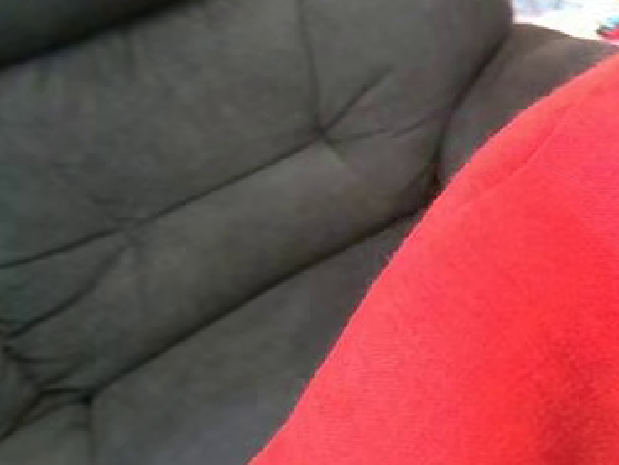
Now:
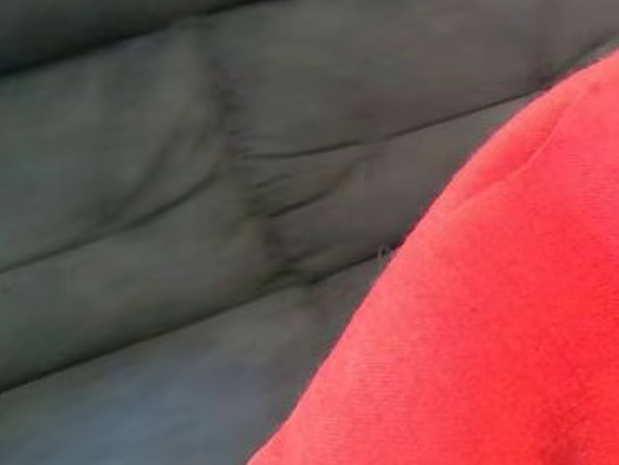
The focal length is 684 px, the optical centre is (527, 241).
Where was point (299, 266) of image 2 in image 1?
[60, 385]
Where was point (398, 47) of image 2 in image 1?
[139, 118]
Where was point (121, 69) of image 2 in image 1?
out of view
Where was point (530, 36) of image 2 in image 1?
[295, 85]
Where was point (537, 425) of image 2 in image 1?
moved
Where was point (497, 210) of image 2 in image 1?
moved
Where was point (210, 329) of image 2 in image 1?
out of view
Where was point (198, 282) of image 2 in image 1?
out of view
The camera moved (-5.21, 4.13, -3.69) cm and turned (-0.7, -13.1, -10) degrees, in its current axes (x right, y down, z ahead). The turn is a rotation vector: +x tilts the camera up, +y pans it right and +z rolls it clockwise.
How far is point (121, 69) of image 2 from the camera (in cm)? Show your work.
Match in image 1: out of view, so can't triangulate
Estimated depth ≈ 77.2 cm
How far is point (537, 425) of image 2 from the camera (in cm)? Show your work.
Match in image 1: it moved, so can't triangulate
Estimated depth ≈ 5.9 cm
